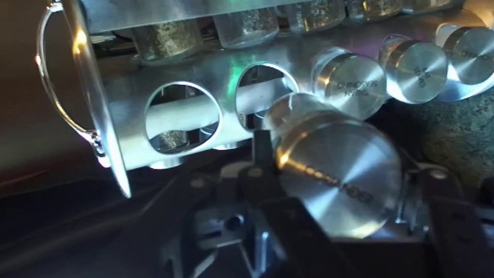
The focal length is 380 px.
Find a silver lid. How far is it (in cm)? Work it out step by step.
Pixel: (415, 60)
Edge pixels: (416, 41), (416, 103)
Apparent size = 103 − 41 = 62 px
True size ≈ 4.4 cm
Depth = focal length × true size / apparent size = 380 × 4.4 / 62 = 27.0 cm
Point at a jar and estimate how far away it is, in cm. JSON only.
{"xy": [315, 15], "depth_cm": 27.1}
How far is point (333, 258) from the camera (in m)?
0.078
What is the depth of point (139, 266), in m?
0.084
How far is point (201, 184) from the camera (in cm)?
11.7
